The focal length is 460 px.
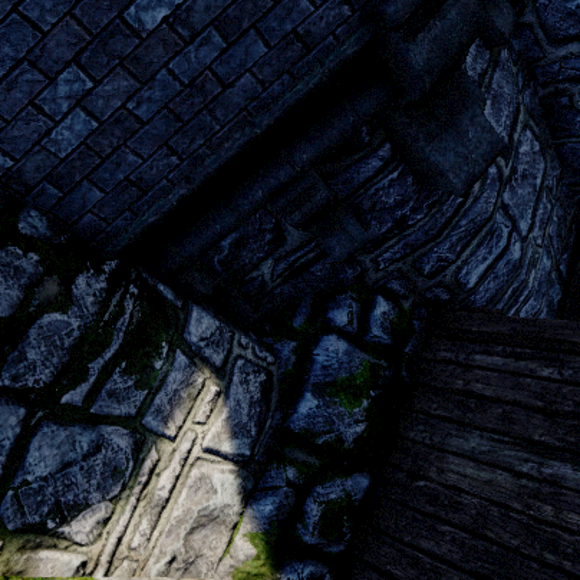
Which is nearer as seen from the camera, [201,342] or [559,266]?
[201,342]

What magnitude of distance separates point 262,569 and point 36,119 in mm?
2944

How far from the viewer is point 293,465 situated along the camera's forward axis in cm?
331

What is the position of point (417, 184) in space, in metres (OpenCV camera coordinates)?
(0.98, -0.80, 3.37)

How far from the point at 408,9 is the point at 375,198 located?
1.48 m

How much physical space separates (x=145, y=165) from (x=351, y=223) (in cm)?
143

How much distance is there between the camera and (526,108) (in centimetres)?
435

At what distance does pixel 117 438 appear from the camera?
2649 mm

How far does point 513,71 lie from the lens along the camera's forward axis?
13.4ft

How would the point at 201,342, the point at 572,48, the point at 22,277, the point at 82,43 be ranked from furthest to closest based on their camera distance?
the point at 572,48 > the point at 201,342 > the point at 22,277 > the point at 82,43

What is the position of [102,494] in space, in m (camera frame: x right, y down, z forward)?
(-0.97, 1.09, 2.61)

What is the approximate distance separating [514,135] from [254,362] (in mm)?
3246

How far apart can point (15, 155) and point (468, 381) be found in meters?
3.19

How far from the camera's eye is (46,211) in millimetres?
2509

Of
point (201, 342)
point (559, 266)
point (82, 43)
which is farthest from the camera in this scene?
point (559, 266)

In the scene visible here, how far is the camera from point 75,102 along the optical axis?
220 centimetres

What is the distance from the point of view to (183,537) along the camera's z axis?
2.94 metres

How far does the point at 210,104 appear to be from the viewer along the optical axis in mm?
2280

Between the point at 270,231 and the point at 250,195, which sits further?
the point at 270,231

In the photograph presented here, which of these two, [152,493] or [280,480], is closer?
[152,493]

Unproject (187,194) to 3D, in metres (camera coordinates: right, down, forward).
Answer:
(-0.53, -0.51, 2.54)

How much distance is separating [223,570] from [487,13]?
177 inches

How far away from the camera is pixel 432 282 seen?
4018 mm
